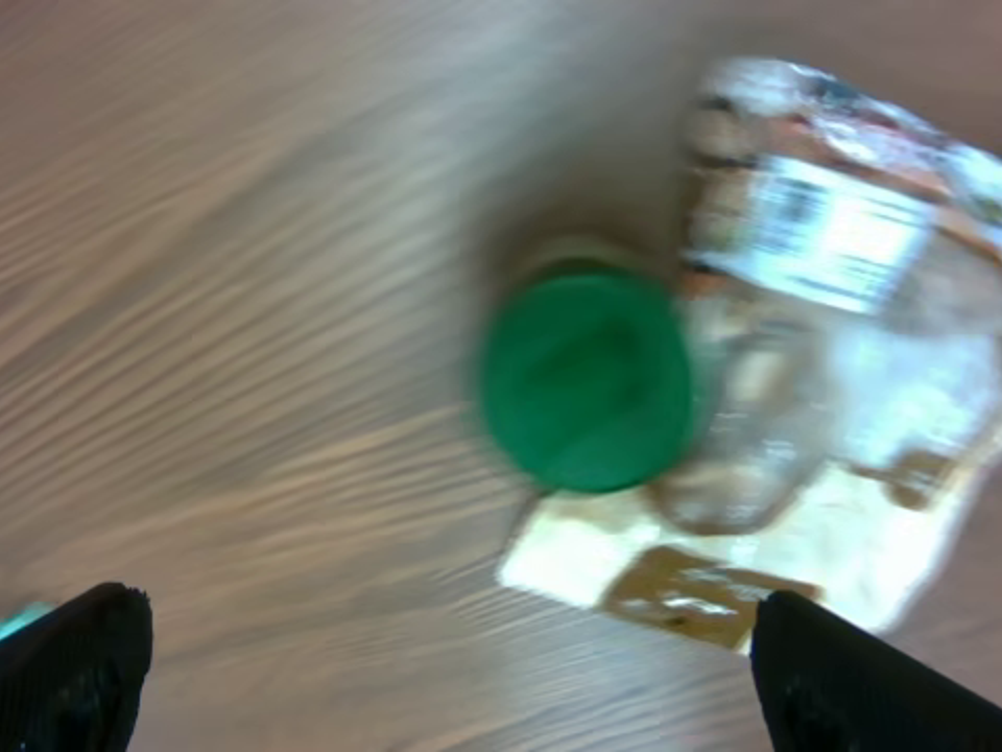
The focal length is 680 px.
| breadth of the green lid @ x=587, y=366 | 57 millimetres. |
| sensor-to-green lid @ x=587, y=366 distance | 184 millimetres. |
